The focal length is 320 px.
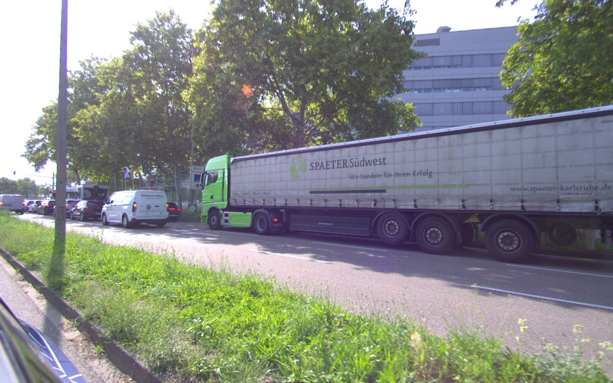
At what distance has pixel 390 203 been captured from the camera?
9836 millimetres

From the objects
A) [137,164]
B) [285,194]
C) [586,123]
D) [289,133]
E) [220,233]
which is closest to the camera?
[586,123]

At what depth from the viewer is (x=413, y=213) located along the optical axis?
9.81 meters

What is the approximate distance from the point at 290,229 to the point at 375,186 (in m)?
4.33

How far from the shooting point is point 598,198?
6.77 m

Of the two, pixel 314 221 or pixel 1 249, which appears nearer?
pixel 1 249

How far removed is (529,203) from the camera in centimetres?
753

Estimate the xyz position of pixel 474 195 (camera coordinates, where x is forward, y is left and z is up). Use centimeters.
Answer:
(837, -455, -13)

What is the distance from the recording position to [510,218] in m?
8.25

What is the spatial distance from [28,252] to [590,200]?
481 inches

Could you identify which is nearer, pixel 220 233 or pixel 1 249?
pixel 1 249

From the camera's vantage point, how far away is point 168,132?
1217 inches

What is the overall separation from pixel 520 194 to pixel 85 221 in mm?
24520

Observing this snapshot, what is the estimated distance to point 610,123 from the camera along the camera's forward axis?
6714 millimetres

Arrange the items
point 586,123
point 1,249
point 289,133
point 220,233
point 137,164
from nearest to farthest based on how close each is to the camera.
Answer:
1. point 586,123
2. point 1,249
3. point 220,233
4. point 289,133
5. point 137,164

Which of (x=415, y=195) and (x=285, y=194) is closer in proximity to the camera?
(x=415, y=195)

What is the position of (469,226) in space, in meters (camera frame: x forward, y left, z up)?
(9.98, -5.24, -1.10)

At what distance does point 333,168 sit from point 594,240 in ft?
23.1

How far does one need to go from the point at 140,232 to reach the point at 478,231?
1388 cm

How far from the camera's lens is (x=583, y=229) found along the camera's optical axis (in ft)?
22.9

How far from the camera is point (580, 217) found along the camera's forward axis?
7.12 m

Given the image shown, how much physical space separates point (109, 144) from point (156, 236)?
15656 millimetres

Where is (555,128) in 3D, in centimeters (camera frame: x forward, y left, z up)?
(732, -582, 138)
